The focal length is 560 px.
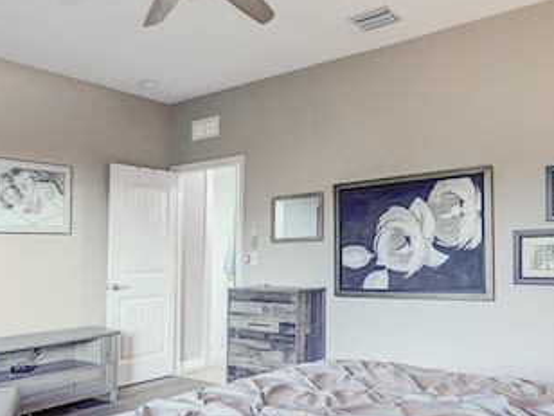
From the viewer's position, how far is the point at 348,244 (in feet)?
14.7

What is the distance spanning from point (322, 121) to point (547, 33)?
5.36 feet

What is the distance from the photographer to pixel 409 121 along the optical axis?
4289 mm

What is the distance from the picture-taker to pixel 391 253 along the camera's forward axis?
4.28m

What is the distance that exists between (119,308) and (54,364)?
82cm

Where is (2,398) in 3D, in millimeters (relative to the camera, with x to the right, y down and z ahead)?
(-1587, 1107, 3039)

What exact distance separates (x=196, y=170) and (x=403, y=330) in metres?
2.51

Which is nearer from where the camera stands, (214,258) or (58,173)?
(58,173)

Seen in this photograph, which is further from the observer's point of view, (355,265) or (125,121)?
(125,121)

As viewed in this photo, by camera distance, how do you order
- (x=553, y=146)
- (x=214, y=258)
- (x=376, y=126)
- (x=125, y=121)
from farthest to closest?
(x=214, y=258) > (x=125, y=121) > (x=376, y=126) > (x=553, y=146)

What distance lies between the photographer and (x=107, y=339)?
447 cm

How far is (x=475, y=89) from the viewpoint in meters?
4.03

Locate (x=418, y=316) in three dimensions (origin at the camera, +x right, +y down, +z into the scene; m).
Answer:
(0.97, 0.77, 4.16)

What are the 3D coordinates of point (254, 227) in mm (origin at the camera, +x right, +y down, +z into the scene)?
(-221, 180, 5075)

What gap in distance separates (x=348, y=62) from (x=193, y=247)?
8.35ft

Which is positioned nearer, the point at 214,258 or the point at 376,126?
the point at 376,126

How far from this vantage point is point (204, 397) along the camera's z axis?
1.95 metres

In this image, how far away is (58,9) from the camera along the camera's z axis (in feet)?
11.3

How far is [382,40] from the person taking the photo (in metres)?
4.27

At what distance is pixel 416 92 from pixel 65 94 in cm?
288

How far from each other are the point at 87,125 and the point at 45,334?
73.7 inches

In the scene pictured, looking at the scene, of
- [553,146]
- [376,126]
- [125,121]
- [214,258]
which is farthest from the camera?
[214,258]

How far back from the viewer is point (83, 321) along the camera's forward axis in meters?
4.77
